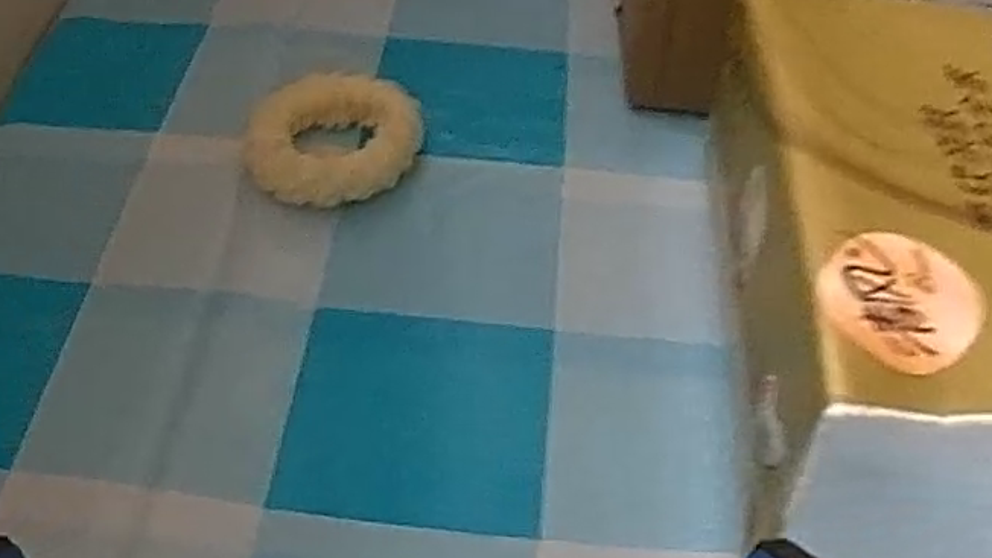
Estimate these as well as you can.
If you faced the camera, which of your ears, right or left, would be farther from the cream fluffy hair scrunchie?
Left
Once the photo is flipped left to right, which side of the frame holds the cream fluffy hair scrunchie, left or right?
Right
